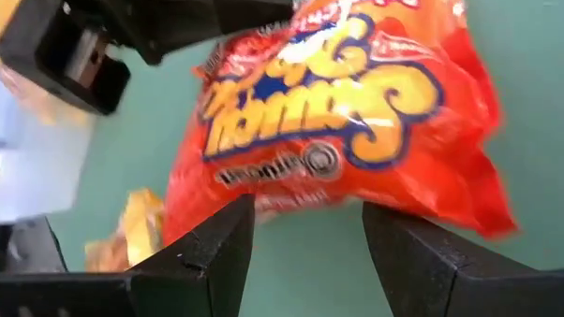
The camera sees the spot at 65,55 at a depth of 115 millimetres.
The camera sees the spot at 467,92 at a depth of 84 millimetres.
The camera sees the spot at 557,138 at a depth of 93 millimetres.
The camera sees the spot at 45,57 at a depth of 109 millimetres.
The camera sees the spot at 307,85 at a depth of 94 millimetres.
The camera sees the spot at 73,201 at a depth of 348 millimetres.
